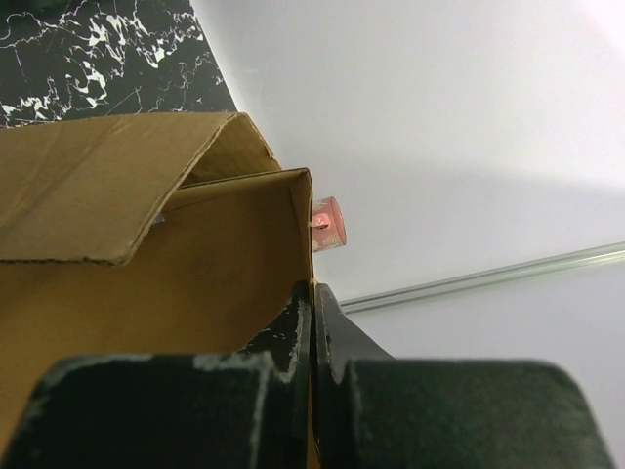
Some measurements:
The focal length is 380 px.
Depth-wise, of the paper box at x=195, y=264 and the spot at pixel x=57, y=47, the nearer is the paper box at x=195, y=264.
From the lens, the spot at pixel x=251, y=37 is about 60.7 centimeters away.
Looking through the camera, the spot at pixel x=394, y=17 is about 57.7 centimeters away.
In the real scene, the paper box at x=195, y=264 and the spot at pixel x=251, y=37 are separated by 53.8 centimeters, point to point.
